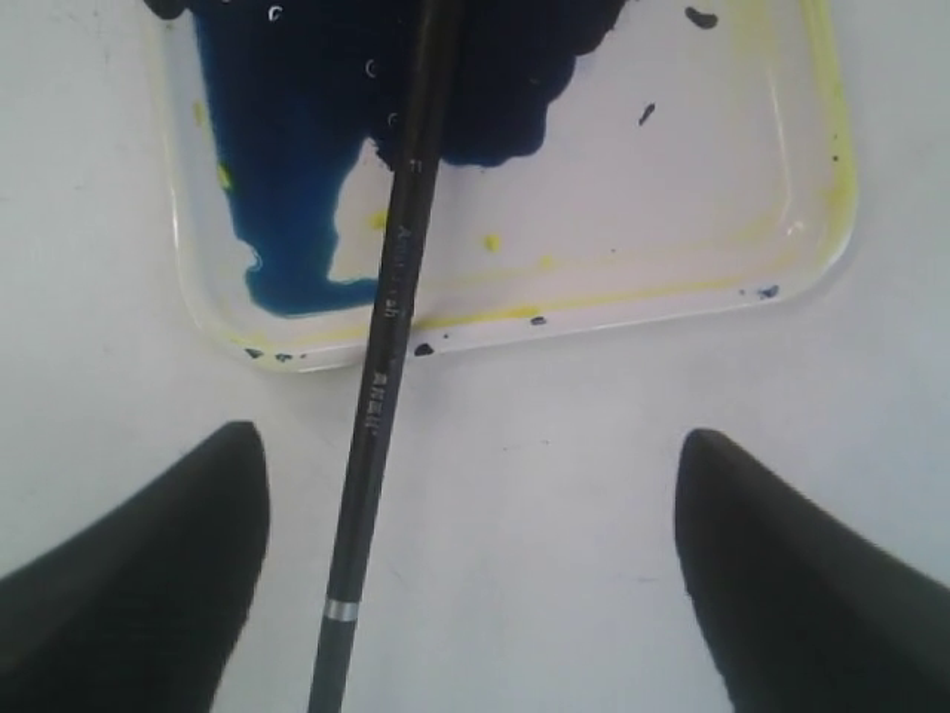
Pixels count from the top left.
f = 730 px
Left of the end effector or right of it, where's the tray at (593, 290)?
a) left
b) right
b
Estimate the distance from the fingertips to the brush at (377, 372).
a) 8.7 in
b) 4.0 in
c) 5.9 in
b
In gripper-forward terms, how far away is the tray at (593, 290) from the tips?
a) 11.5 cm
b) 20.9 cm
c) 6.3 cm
a
